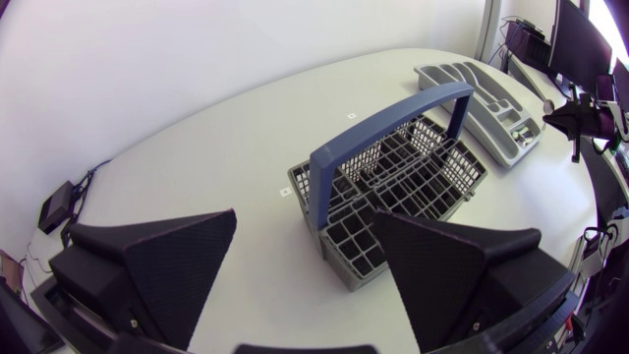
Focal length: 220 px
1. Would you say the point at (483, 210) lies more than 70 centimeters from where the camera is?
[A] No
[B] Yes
[A]
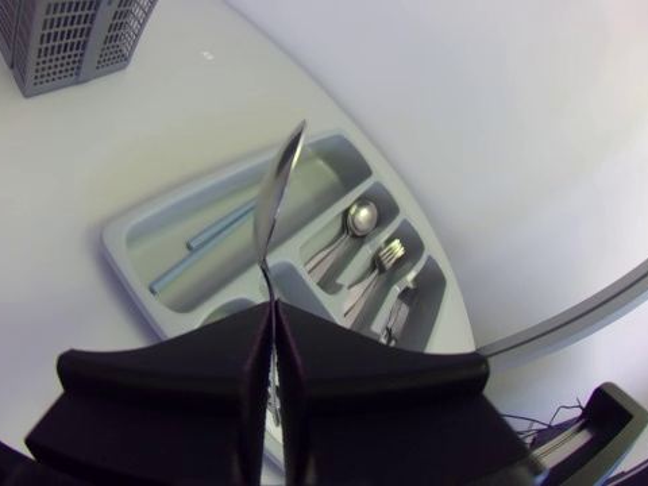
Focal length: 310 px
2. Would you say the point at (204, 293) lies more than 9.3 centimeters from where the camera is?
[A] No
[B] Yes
[B]
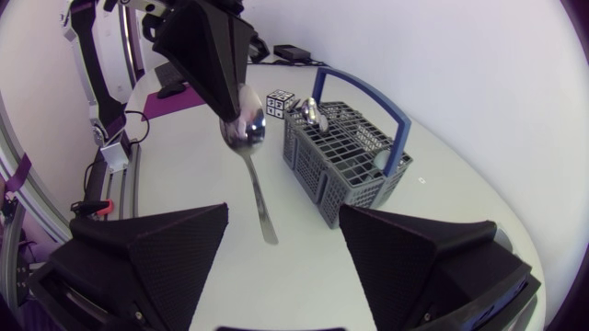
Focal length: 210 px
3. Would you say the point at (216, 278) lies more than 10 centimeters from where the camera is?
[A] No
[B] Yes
[B]
